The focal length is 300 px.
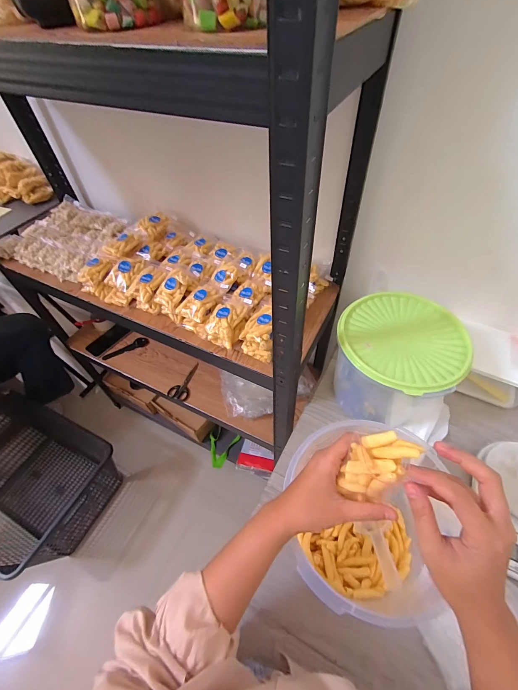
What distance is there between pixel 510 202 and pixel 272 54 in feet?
1.642

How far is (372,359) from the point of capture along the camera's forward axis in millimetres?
487

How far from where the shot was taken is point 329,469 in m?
0.303

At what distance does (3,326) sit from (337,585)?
4.354 feet

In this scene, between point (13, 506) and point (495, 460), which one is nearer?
point (495, 460)

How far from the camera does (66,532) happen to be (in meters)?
1.149

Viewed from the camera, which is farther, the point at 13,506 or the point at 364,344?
the point at 13,506

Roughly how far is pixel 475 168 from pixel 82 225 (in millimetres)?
970

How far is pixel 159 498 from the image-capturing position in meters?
1.381

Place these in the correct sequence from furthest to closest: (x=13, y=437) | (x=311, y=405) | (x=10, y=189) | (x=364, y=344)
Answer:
(x=13, y=437)
(x=10, y=189)
(x=311, y=405)
(x=364, y=344)

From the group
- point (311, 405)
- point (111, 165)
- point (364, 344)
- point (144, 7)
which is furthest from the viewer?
point (111, 165)

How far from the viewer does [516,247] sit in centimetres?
52.9

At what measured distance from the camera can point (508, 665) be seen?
0.218 m

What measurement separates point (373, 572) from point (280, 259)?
0.441 meters

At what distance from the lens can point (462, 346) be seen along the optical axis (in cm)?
48.9

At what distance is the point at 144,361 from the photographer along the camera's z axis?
1.103 metres

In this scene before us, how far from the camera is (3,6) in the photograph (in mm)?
368

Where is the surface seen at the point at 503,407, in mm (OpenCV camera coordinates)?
(489, 126, 609)

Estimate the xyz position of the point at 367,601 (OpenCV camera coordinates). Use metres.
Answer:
(0.141, 0.333, 0.390)

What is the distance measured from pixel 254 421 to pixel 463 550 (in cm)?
69.2

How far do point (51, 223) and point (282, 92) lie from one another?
3.136 feet

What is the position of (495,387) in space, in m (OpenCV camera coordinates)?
(0.492, 0.089, 0.634)

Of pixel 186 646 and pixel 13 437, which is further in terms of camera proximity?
pixel 13 437
